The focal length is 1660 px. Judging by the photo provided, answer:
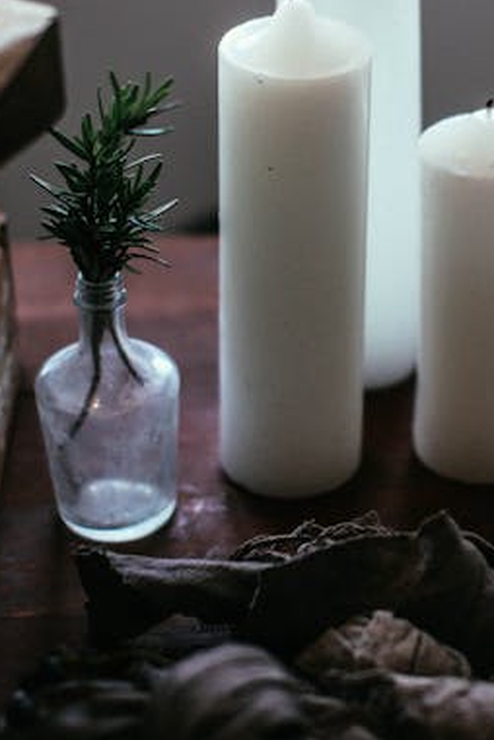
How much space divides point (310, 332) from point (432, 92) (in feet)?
2.00

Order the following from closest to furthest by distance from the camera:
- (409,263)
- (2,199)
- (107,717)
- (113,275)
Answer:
1. (107,717)
2. (113,275)
3. (409,263)
4. (2,199)

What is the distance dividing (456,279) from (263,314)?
9 centimetres

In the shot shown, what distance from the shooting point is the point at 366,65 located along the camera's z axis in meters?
0.74

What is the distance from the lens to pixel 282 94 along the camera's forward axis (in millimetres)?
729

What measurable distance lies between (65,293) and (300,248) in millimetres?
284

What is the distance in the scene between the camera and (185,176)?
4.48 ft

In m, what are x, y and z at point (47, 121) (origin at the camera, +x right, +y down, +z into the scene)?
(-0.07, -0.09, 0.60)

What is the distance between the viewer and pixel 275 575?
0.67m

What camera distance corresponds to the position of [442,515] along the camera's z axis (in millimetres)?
676

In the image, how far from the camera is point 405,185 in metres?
0.87

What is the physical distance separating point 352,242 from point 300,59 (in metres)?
0.09

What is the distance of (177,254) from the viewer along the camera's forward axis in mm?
1057

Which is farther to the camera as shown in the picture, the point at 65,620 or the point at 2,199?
the point at 2,199

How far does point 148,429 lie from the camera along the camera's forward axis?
80 centimetres

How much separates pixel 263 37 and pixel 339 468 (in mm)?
223

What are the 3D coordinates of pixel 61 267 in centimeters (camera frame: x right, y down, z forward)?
(-12, -6, 104)

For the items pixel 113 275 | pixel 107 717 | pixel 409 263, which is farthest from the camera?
pixel 409 263

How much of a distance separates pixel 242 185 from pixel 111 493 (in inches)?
6.6

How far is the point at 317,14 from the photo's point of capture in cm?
80

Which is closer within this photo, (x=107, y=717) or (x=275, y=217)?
(x=107, y=717)

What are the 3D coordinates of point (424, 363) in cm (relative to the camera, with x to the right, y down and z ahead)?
(9, 0, 83)

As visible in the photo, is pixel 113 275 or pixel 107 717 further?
pixel 113 275
